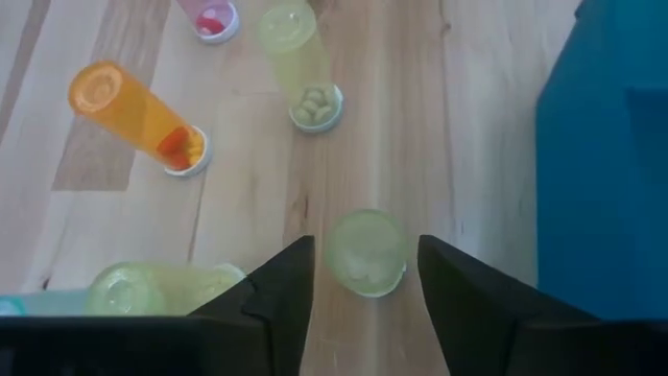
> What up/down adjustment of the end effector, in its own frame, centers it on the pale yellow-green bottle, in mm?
21 millimetres down
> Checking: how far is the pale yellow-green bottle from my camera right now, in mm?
147 millimetres
